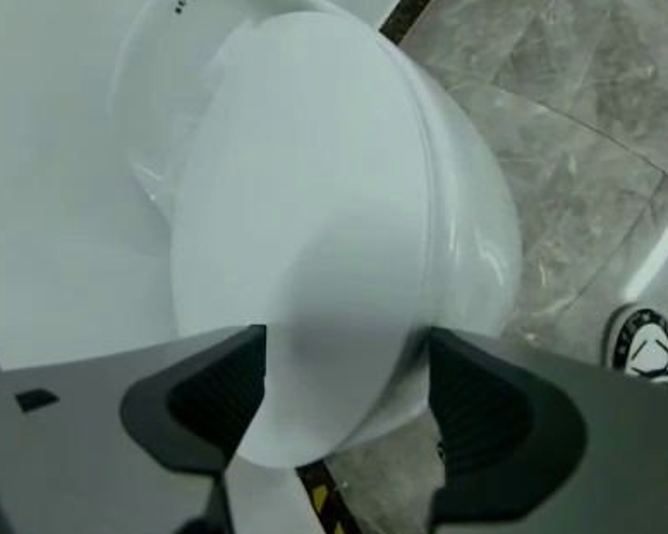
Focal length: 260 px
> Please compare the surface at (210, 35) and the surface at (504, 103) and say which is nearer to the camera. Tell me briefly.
The surface at (210, 35), by the look of it.
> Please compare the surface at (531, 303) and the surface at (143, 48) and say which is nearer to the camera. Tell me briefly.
The surface at (143, 48), by the look of it.
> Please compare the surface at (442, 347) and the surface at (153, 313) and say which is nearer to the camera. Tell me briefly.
The surface at (442, 347), by the look of it.
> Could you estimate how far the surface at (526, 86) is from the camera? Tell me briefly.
Its depth is about 39 cm.
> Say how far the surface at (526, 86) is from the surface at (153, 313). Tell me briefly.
approx 116 cm
